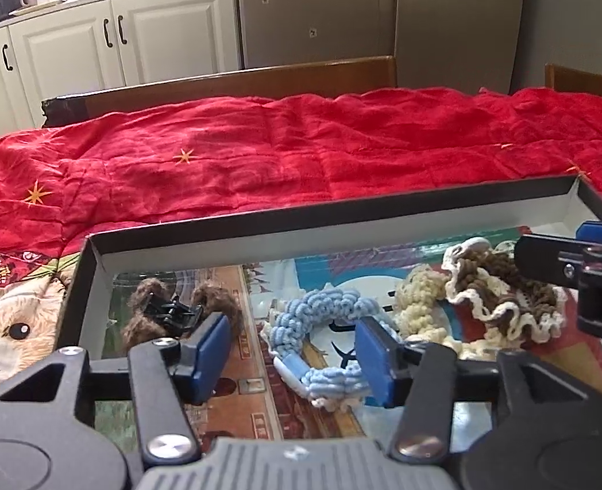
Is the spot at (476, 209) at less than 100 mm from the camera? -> No.
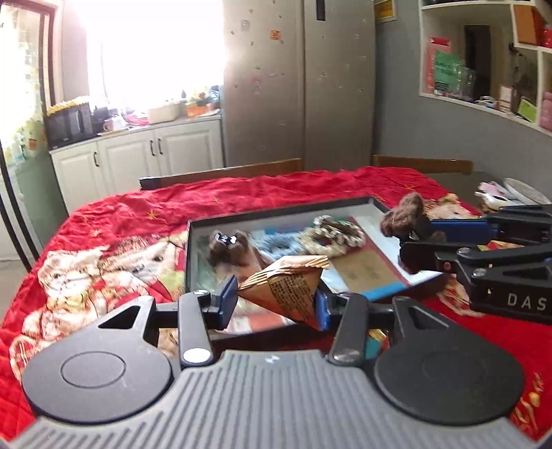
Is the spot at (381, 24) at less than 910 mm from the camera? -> No.
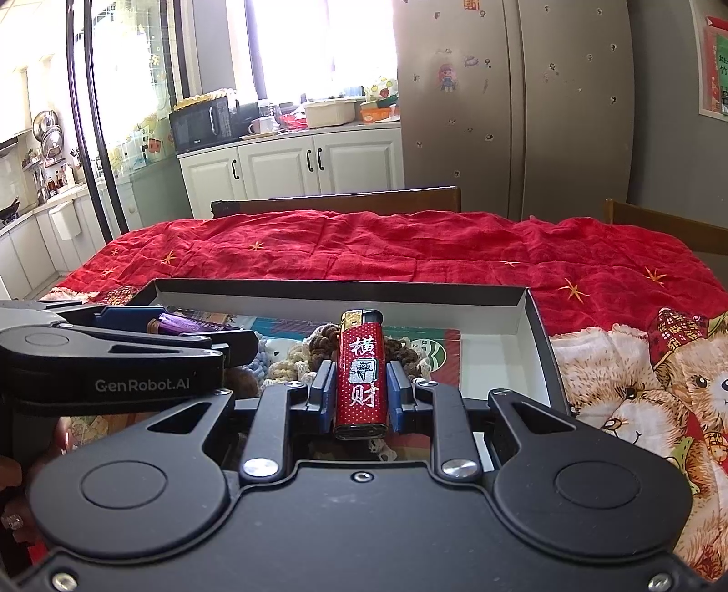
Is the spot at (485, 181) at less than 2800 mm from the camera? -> Yes.
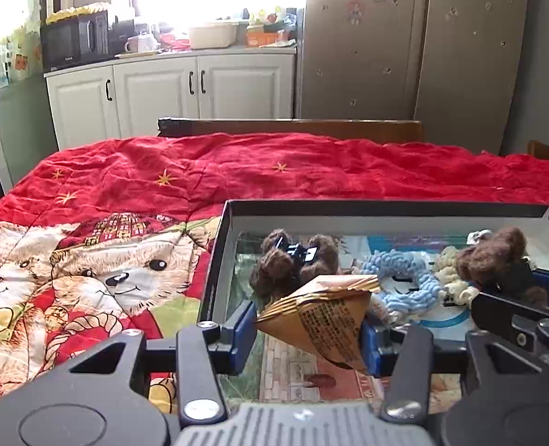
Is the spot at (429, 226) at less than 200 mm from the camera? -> No.
